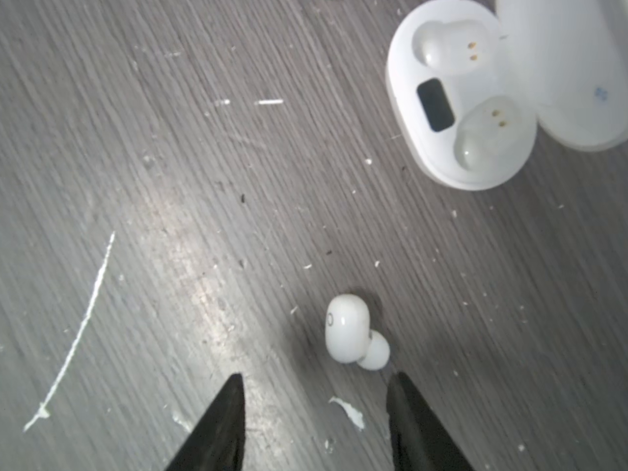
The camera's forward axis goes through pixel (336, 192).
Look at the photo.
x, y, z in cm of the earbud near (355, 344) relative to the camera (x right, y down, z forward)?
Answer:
(1.3, 4.8, 11.8)
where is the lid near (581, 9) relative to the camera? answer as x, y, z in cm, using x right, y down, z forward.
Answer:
(6.5, -4.5, 8.1)
